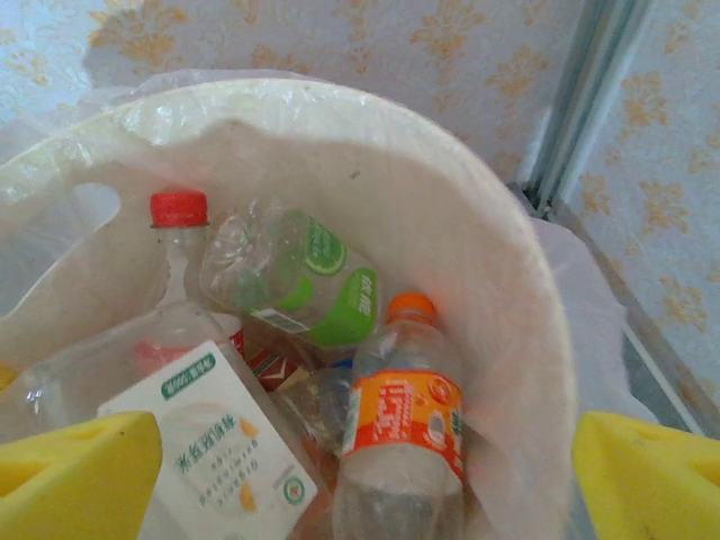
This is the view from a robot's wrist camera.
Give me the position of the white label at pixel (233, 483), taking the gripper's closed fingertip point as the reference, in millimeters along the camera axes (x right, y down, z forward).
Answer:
-50, 47, 73
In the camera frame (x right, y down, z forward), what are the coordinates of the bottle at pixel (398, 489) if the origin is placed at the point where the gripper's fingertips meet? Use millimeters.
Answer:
14, 57, 87
